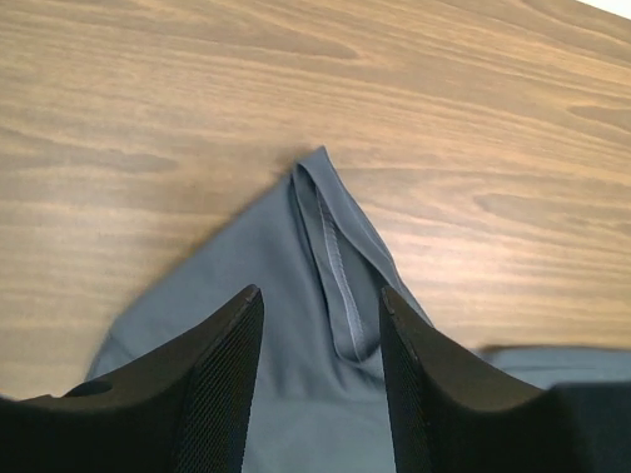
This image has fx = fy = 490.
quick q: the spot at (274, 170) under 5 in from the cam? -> no
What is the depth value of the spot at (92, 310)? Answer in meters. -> 0.244 m
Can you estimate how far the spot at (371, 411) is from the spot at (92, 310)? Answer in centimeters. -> 16.1 cm
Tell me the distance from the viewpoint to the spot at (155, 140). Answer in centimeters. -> 24.8 cm
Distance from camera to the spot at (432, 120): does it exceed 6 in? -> yes
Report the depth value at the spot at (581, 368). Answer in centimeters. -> 31.9 cm
